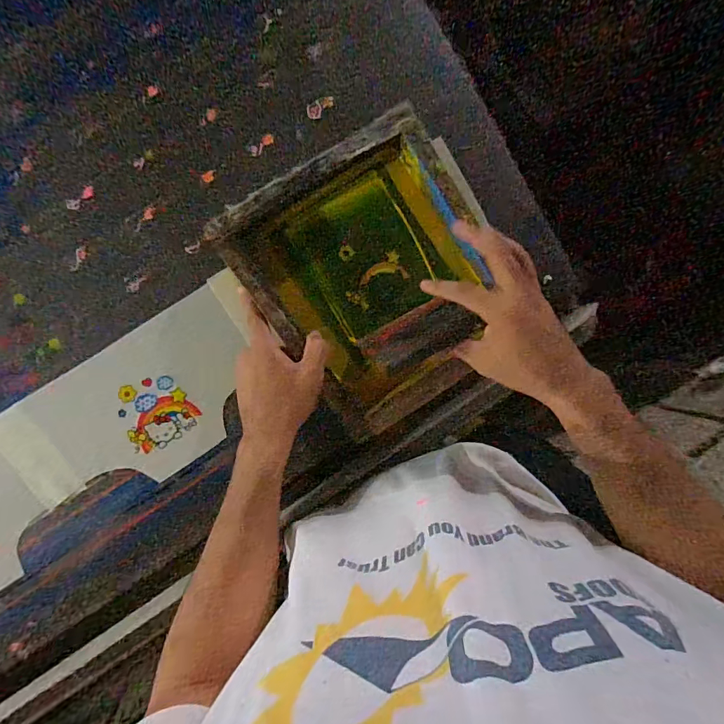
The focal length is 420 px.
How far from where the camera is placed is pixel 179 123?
45.5cm

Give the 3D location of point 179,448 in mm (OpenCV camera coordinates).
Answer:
(-208, 99, 481)

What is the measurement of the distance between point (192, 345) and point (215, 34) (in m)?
0.33

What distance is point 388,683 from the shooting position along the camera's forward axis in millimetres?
217

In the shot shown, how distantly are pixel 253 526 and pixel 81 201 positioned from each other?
1.248ft

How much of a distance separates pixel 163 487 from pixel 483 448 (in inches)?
14.69

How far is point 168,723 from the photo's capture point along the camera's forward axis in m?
0.28

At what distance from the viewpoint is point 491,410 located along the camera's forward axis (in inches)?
19.11

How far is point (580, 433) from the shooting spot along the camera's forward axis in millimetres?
365

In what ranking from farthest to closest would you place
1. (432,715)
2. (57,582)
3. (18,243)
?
(57,582) > (18,243) > (432,715)

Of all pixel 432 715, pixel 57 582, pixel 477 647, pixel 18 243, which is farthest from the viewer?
pixel 57 582

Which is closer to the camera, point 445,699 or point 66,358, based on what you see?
point 445,699

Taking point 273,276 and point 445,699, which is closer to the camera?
point 445,699

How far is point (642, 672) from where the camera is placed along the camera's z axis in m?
0.20

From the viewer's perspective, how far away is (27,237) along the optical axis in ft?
1.44

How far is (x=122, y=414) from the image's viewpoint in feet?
1.53

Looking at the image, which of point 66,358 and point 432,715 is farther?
point 66,358

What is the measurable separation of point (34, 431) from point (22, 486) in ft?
0.20

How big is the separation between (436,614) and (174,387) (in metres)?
0.36

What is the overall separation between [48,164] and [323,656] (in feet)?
1.71

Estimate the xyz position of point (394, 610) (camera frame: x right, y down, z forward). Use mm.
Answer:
(20, 156, 264)

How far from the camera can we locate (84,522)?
0.48 m

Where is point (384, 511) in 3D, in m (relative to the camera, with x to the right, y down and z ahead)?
(0.020, 0.138, 0.391)
